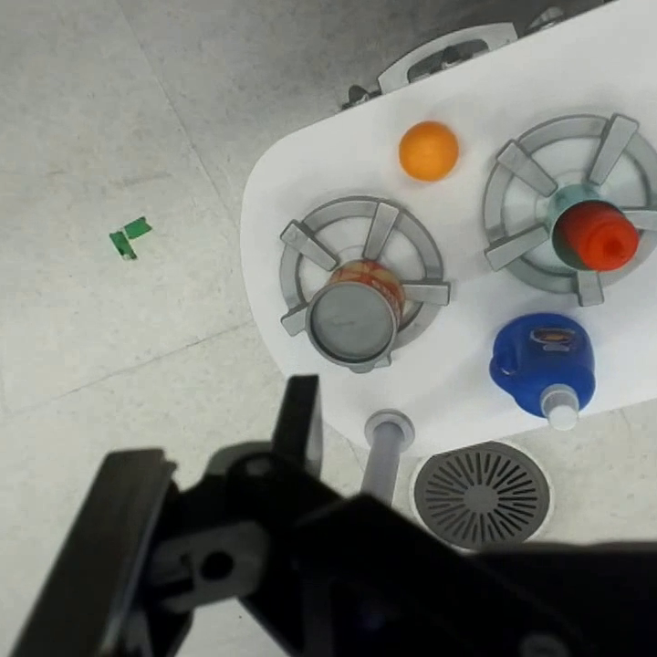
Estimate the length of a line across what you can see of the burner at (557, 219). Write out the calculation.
Physical size ≈ 13.0 cm
Opposite edges: (507, 267), (644, 139)
Apparent size = √((644 − 507)² + (267 − 139)²) = 187 px
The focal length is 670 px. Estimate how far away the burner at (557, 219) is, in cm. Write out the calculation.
Depth = focal length × physical size ÷ apparent size = 670 × 13.0 ÷ 187 = 46.6 cm
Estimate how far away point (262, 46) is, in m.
0.91
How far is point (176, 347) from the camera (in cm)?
110.0
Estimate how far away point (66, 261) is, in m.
1.06
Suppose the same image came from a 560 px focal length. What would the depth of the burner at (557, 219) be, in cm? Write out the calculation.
Depth = focal length × physical size ÷ apparent size = 560 × 13.0 ÷ 187 = 38.9 cm
